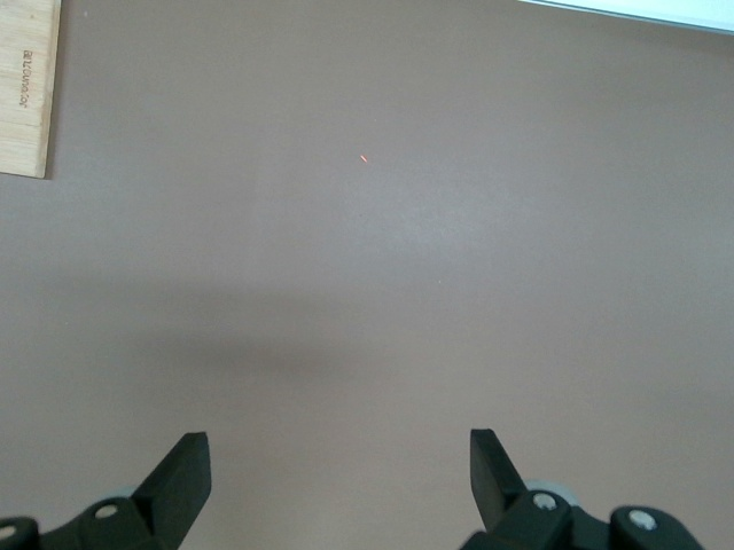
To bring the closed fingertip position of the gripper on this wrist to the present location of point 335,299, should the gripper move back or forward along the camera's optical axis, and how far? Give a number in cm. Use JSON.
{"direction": "forward", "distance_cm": 44.1}

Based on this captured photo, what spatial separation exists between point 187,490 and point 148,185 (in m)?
0.546

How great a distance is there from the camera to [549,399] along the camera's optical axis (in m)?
0.624

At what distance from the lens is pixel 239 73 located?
579mm

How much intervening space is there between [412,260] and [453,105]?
21.4cm

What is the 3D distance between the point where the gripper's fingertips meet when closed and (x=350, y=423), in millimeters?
476

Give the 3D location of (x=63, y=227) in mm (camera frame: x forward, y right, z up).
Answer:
(587, -408, 66)

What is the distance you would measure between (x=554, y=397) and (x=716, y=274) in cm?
28.6

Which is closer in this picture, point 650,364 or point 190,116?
point 190,116

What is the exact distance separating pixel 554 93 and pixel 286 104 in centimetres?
36.0

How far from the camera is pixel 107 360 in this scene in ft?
1.971

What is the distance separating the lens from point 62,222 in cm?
58.6

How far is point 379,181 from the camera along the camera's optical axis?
0.595m

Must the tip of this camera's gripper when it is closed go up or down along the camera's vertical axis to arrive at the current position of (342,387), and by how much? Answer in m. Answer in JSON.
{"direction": "down", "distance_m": 0.094}

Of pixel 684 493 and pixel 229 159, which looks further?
pixel 684 493

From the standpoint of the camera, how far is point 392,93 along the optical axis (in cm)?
58.7

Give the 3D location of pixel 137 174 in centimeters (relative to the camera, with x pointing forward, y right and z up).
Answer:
(58.5, -30.9, 13.6)

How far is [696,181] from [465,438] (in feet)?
1.577

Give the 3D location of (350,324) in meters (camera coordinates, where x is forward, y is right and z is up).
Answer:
(0.608, -0.026, -0.066)

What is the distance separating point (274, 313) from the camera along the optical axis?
0.604 m

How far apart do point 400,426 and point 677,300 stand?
42.8 cm

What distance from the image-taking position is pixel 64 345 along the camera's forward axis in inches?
23.52

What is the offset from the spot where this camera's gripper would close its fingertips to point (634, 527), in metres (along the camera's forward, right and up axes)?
(-0.071, 0.067, 0.007)

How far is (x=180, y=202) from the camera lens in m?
0.589
